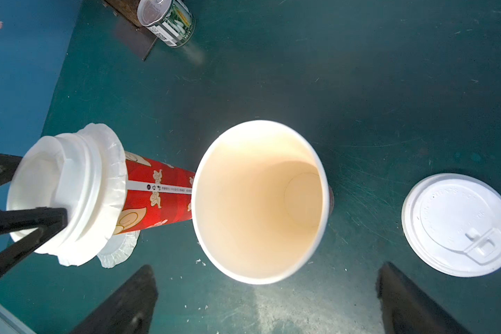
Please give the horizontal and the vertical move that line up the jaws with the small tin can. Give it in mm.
160 mm left; 99 mm up

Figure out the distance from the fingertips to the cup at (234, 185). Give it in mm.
95 mm

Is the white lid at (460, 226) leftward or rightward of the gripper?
right

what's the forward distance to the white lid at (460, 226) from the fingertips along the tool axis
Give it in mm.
108 mm

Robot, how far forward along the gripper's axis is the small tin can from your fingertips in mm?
366 mm

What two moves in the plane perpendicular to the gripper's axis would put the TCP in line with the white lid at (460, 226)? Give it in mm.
188 mm right; 74 mm down

